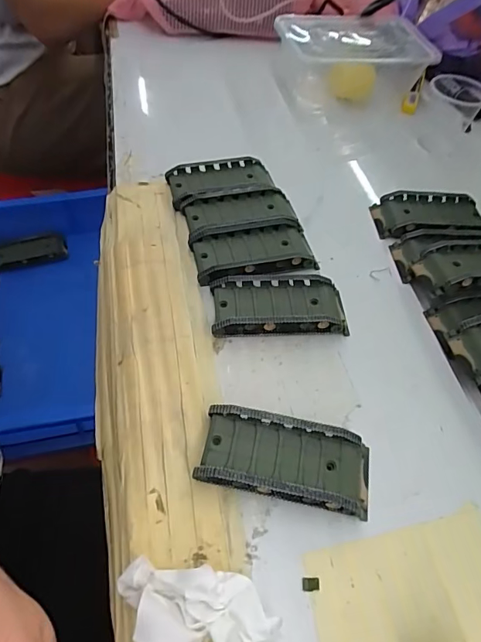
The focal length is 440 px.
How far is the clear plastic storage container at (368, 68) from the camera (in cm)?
52.6
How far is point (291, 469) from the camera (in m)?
0.241
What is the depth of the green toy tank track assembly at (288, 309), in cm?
31.8
